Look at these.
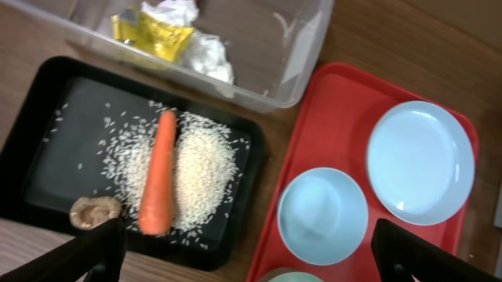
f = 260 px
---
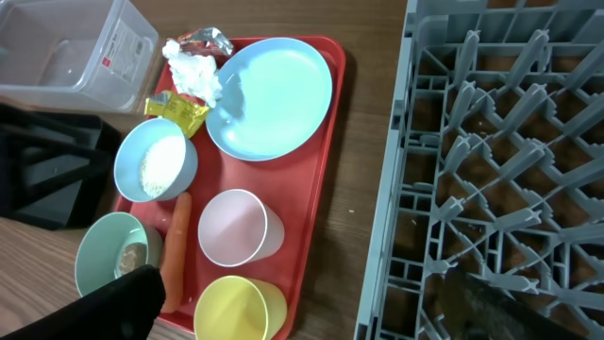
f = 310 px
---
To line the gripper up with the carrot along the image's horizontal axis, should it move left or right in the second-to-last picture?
Left
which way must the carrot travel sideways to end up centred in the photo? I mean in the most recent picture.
Right
